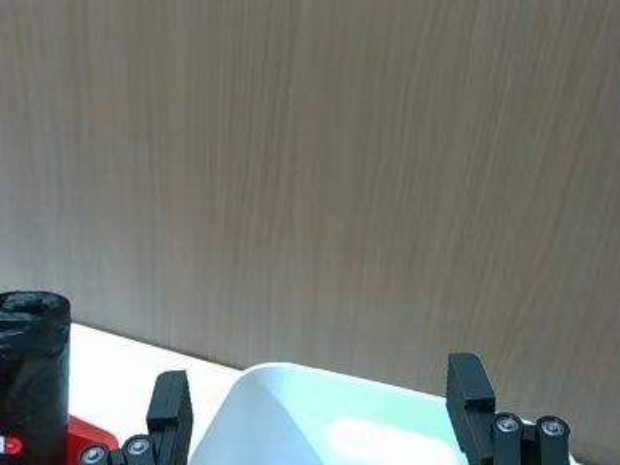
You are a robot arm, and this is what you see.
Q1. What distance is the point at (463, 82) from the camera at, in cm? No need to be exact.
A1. approximately 39 centimeters

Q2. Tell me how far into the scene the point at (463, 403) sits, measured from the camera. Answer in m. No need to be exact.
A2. approximately 0.15 meters

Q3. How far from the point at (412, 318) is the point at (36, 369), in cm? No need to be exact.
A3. approximately 27 centimeters

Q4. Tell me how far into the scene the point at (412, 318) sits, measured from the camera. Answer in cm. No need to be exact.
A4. approximately 49 centimeters

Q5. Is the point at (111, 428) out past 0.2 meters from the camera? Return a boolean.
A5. true

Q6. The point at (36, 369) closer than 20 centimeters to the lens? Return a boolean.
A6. false

